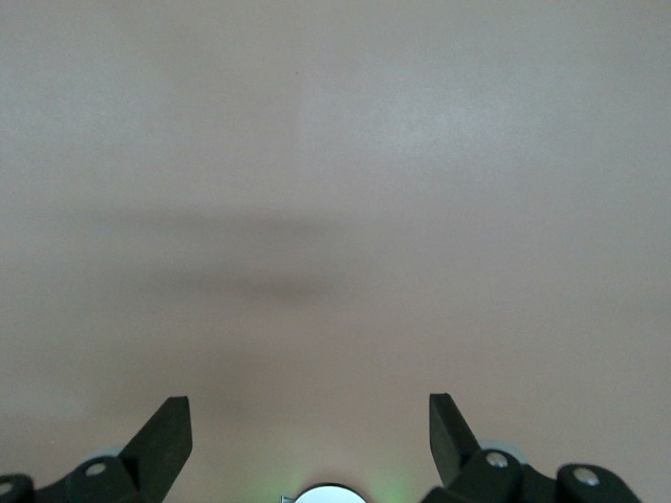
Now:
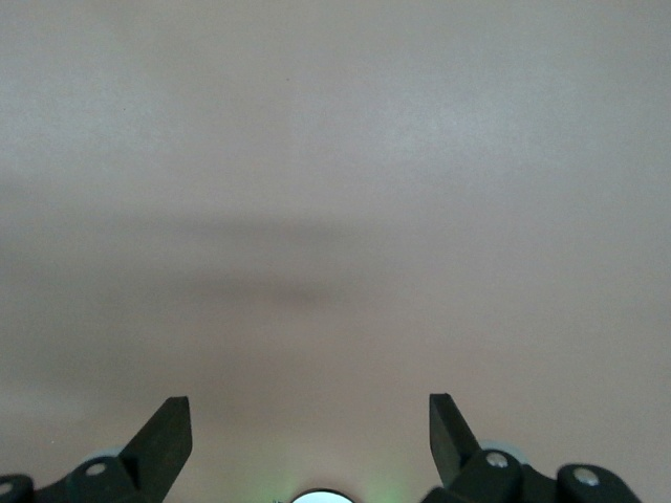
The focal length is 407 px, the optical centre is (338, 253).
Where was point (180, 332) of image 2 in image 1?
[185, 329]
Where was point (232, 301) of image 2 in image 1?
[238, 297]
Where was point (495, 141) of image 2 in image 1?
[503, 137]
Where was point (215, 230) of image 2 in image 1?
[221, 225]
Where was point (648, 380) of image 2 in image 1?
[649, 372]
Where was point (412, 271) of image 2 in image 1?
[420, 267]
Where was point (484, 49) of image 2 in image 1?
[494, 45]
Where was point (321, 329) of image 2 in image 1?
[328, 325]
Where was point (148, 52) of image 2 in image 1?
[153, 44]
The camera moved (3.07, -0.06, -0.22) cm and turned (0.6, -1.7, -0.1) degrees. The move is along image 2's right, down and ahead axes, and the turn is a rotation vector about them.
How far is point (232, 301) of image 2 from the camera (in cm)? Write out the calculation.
Match in image 1: (238, 297)
Lens distortion: small
Corrected for the turn = (238, 297) rotated by (-0.6, 1.7, 0.1) degrees = (251, 301)
Parallax in x = 251 − 232 = 19 px
Pixels from centre = 251 − 338 = -87 px
Depth = (focal length × move right − pixels from centre × move ahead) ÷ parallax = (407 × 3.07 − (-87) × (-0.22)) ÷ 19 = (1249.49 − 19.14) ÷ 19 = 1230.35 ÷ 19 = 64.8 cm
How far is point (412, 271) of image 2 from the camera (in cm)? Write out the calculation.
Match in image 1: (420, 267)
Lens distortion: small
Corrected for the turn = (420, 267) rotated by (-0.6, 1.7, 0.1) degrees = (433, 272)
Parallax in x = 433 − 412 = 21 px
Pixels from centre = 433 − 338 = 95 px
Depth = (focal length × move right − pixels from centre × move ahead) ÷ parallax = (407 × 3.07 − 95 × (-0.22)) ÷ 21 = (1249.49 − (-20.9)) ÷ 21 = 1270.39 ÷ 21 = 60.5 cm
